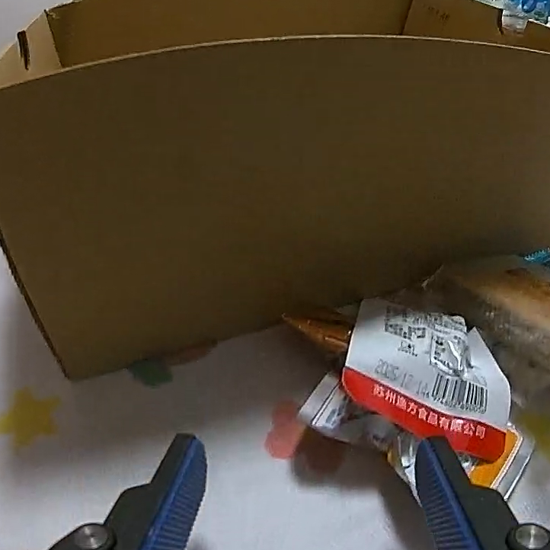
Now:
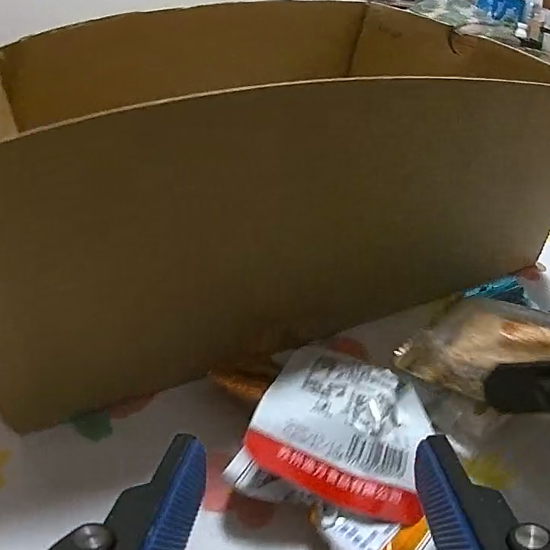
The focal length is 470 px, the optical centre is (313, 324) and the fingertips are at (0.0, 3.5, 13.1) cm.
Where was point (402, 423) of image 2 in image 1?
[475, 366]
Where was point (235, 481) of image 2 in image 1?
[310, 422]
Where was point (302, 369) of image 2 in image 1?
[377, 315]
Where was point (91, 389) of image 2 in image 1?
[150, 335]
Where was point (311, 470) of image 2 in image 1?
[405, 406]
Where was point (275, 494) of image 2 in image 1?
[351, 435]
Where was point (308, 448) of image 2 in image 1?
[399, 386]
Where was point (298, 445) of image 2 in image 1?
[390, 383]
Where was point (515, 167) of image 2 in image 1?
out of view
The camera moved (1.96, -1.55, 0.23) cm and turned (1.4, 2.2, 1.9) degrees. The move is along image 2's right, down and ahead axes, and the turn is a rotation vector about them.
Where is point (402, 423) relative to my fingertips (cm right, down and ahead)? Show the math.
Match in image 1: (475, 366)
Lens distortion: too large to triangulate
Estimated depth ≈ 16.1 cm
Right of the camera ≈ 3.2 cm
Down from the camera ≈ 3.5 cm
Offset = (right, down, depth) - fingertips = (3.2, 3.5, 16.1) - (0.0, 3.5, 13.1) = (3.2, 0.0, 3.0) cm
If I closed now, would that point be between the fingertips? no
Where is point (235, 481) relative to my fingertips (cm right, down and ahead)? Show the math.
Match in image 1: (310, 422)
Lens distortion: too large to triangulate
Estimated depth ≈ 15.0 cm
Right of the camera ≈ -2.6 cm
Down from the camera ≈ 5.3 cm
Offset = (right, down, depth) - fingertips = (-2.6, 5.3, 15.0) - (0.0, 3.5, 13.1) = (-2.6, 1.8, 1.9) cm
If I closed now, would that point be between the fingertips? no
